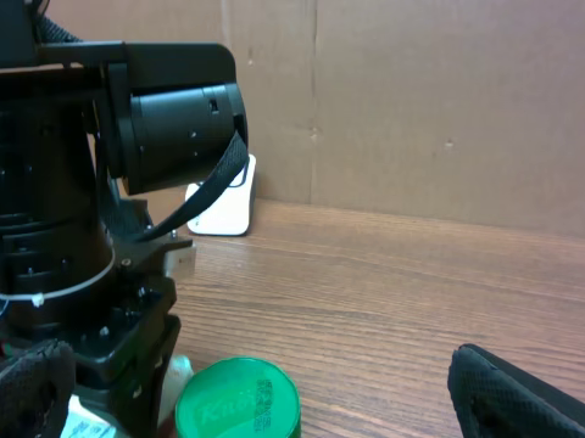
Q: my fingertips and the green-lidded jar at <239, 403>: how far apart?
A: 12.8 centimeters
